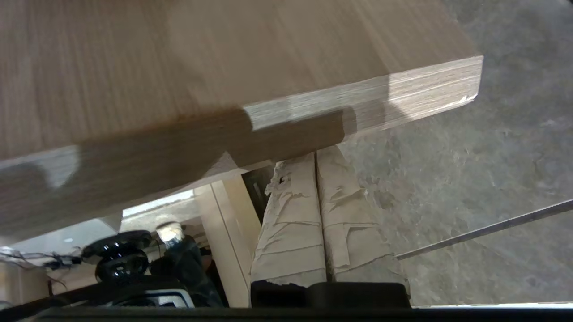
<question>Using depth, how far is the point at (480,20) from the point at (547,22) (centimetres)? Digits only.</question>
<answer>4.1</answer>
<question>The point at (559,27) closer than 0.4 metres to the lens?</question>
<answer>Yes.</answer>
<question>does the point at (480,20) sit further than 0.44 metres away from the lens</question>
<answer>No.</answer>
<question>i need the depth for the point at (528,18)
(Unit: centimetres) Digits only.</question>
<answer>17.2</answer>
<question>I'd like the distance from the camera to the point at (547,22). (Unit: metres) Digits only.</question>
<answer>0.165</answer>
